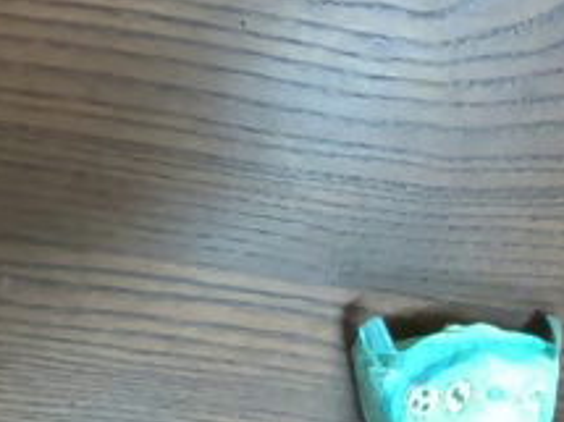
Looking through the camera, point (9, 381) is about 29.5 centimeters away.
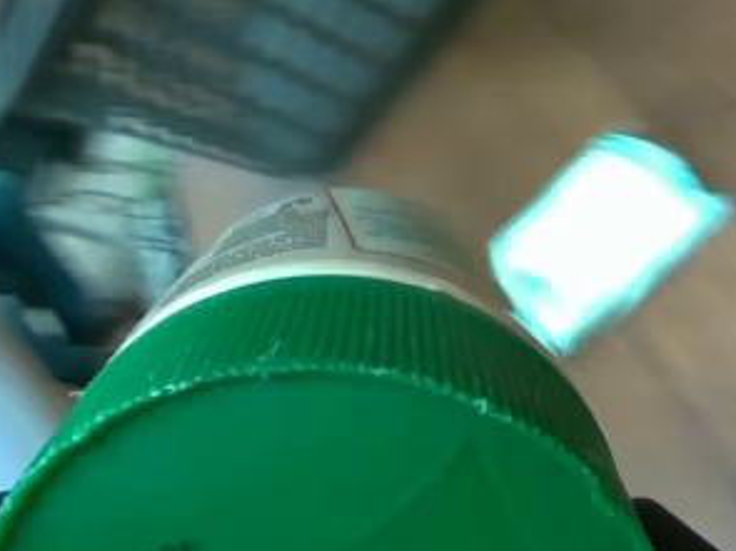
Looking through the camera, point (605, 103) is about 48.5 centimeters away.
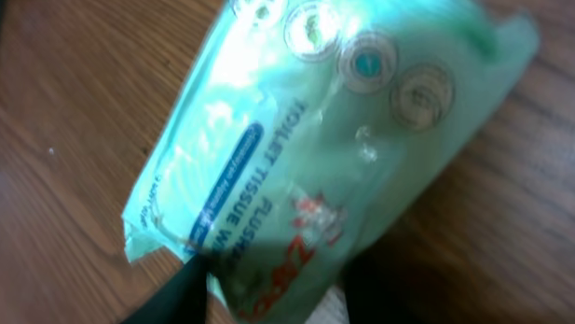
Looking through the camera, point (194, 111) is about 8.0 centimeters away.
